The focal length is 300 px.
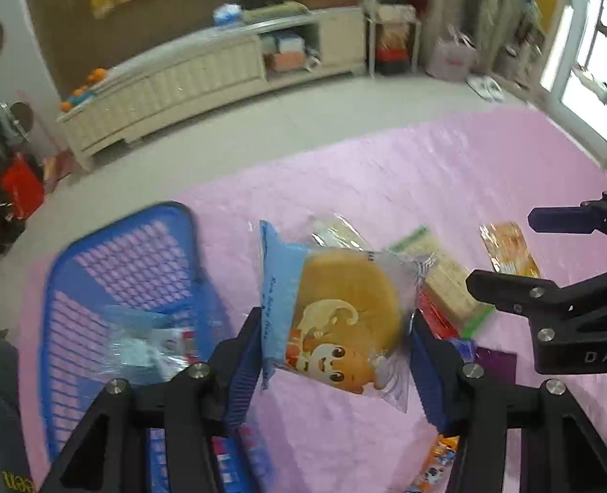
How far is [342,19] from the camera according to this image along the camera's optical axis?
1.158m

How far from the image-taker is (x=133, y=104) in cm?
115.0

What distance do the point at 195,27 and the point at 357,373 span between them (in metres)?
1.794

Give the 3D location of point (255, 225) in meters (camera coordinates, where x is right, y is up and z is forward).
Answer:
(-0.060, 0.026, 0.369)

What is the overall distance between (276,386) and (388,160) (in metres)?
0.336

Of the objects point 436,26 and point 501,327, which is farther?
point 436,26

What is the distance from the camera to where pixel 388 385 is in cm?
10.1

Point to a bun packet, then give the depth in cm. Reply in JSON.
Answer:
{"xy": [339, 312], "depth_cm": 10.4}

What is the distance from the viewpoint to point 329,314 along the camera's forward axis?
104mm

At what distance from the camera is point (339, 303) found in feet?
0.344

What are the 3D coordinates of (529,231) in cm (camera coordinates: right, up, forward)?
(30.1, 1.8, 31.2)

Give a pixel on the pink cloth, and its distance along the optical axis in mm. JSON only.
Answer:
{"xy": [425, 182], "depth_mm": 378}

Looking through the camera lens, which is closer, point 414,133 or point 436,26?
point 414,133

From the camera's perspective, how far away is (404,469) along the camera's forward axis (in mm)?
199

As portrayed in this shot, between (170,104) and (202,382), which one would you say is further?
(170,104)

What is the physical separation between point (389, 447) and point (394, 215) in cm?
26.5

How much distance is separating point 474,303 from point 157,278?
327mm

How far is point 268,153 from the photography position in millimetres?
1138

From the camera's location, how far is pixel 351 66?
4.593ft
